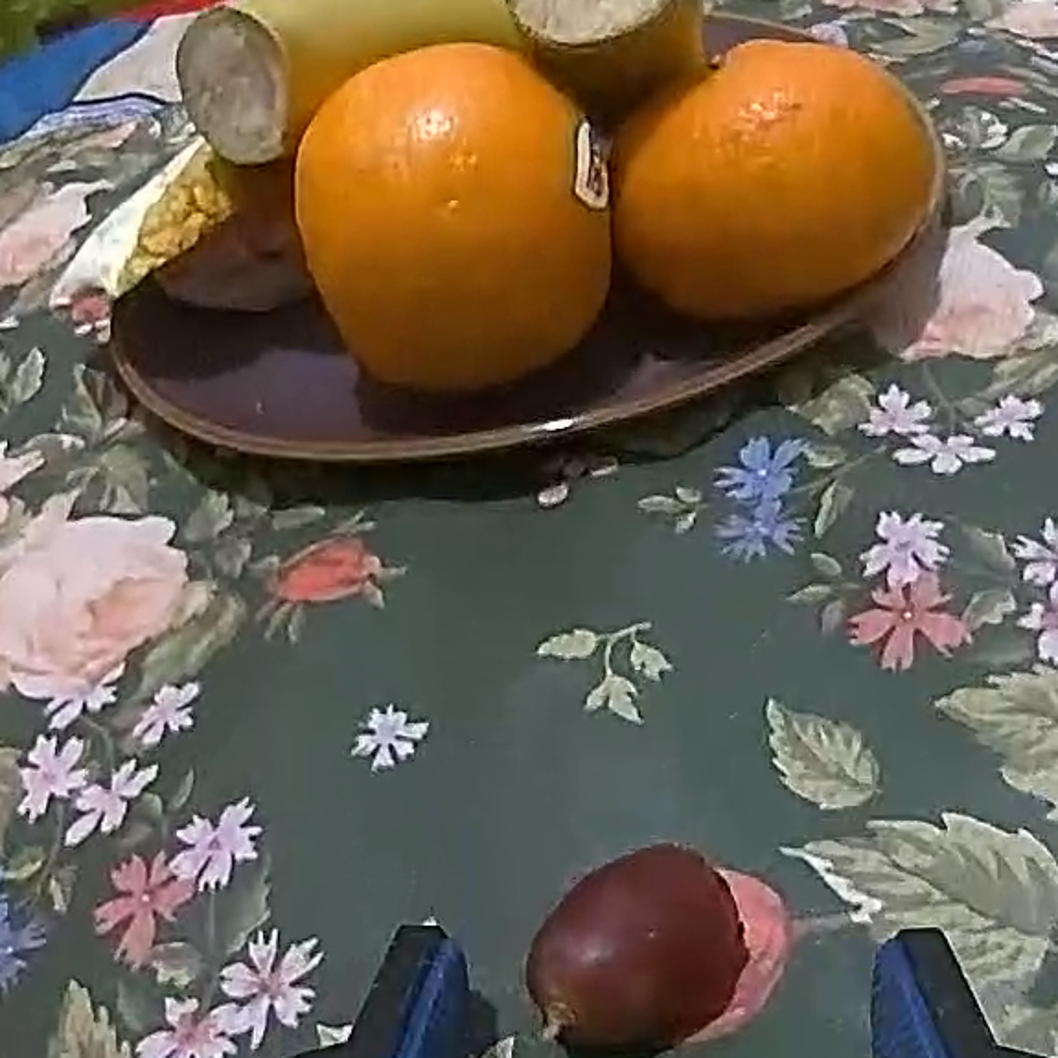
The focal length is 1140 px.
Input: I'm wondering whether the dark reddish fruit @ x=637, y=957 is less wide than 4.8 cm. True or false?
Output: true
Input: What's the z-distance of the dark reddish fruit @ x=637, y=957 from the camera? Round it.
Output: approximately 12 cm
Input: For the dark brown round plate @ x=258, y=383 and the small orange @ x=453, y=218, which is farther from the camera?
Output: the dark brown round plate
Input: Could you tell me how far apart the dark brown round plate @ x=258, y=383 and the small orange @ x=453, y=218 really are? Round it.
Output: approximately 8 cm
